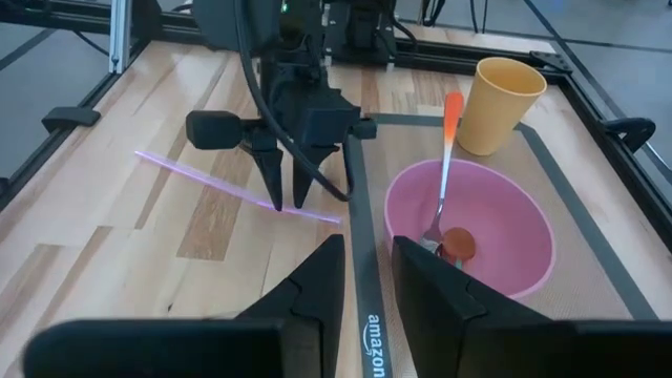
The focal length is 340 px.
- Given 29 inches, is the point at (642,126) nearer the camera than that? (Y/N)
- Y
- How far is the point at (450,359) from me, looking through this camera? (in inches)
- 2.5 inches
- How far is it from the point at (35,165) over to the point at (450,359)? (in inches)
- 19.2 inches
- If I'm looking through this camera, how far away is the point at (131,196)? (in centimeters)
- 36.7 centimeters
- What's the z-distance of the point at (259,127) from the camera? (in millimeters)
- 310 millimeters
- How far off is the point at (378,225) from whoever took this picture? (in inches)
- 14.7 inches
